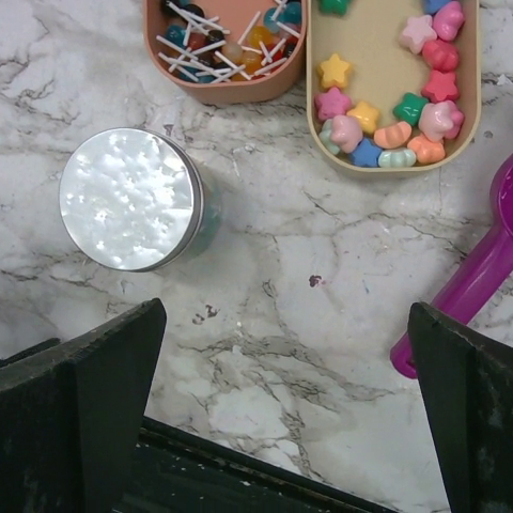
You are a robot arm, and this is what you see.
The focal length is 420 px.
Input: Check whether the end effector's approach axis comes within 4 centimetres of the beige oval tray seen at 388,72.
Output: No
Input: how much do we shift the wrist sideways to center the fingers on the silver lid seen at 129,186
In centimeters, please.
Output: Left 9.2 centimetres
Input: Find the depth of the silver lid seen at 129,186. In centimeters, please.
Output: 24.0 centimetres
